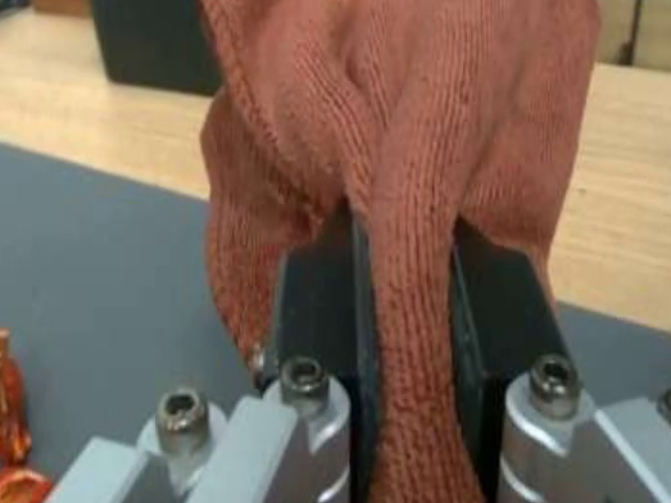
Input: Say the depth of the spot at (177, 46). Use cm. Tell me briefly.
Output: Roughly 50.2cm.
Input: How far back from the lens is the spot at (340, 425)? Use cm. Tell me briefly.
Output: Estimated at 8.5cm.
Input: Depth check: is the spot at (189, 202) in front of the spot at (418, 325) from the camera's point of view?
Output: No
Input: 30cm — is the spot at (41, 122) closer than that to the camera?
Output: No
